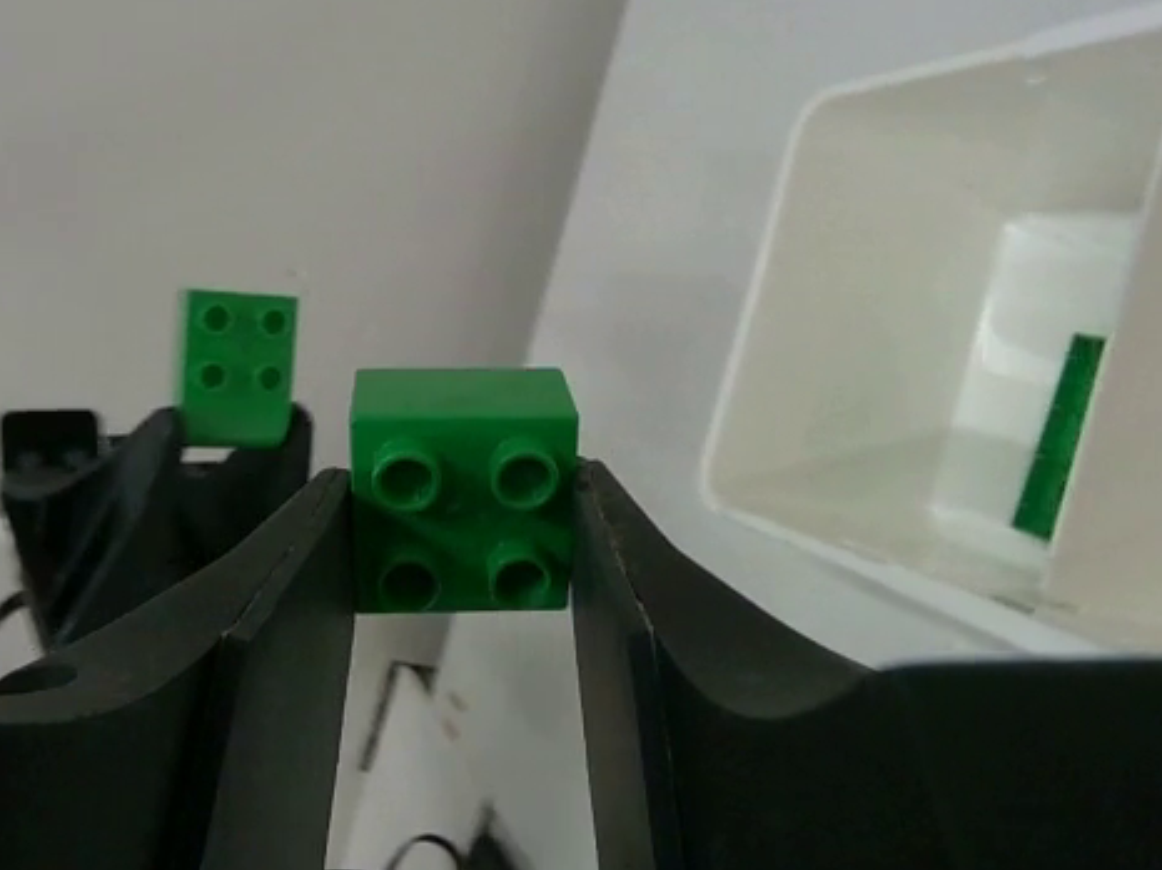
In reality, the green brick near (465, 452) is 29 millimeters wide.
